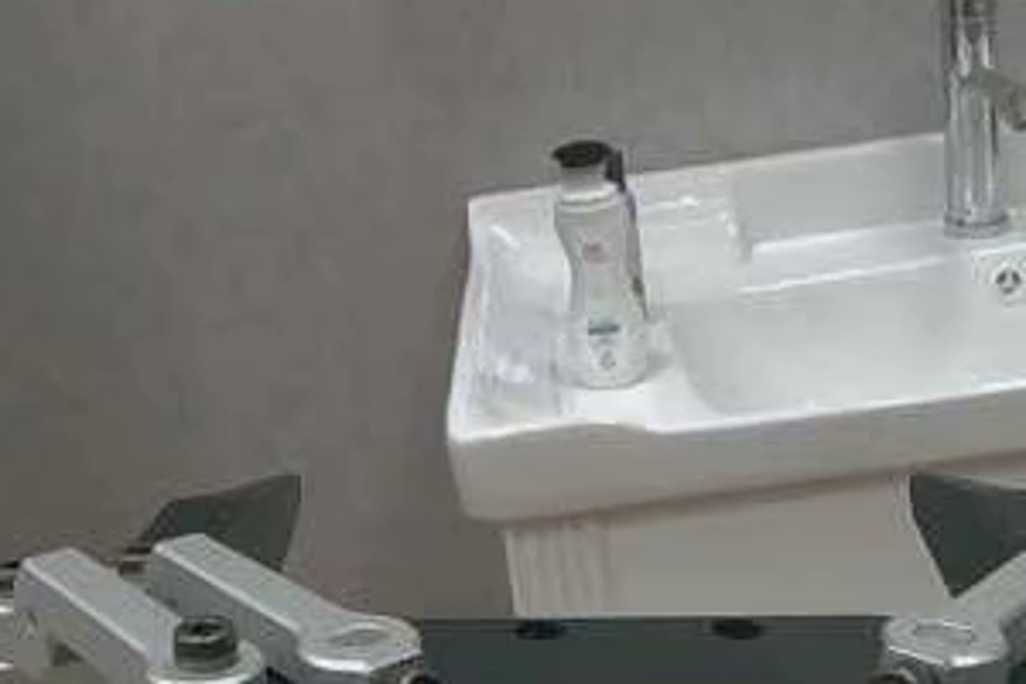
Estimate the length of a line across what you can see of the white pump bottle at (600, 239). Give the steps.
Real span ≈ 14.5 cm
Edges: (596, 140), (608, 386)
Span in the image = √((608 - 596)² + (386 - 140)²) = 246 px
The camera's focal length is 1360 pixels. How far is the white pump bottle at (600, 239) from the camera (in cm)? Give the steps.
Depth = focal length · real span / span in the image = 1360 · 14.5 / 246 = 80.2 cm
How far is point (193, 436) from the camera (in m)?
1.130
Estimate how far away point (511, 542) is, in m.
0.671
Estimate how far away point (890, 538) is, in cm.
67.0
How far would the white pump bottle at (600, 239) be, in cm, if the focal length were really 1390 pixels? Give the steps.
Depth = focal length · real span / span in the image = 1390 · 14.5 / 246 = 81.9 cm
